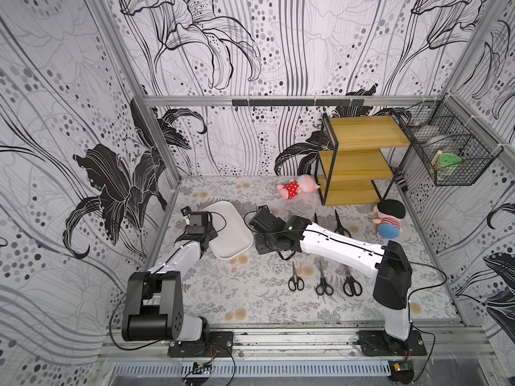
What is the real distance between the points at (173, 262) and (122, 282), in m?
0.500
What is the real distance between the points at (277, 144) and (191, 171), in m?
0.488
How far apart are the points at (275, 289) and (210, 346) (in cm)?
27.4
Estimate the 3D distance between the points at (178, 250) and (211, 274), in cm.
36.6
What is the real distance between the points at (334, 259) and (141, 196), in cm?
82.4
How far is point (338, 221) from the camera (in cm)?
105.5
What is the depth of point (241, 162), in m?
1.207
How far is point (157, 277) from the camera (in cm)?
47.6
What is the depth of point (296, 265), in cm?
92.9
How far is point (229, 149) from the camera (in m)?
1.152
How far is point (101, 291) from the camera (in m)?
0.760
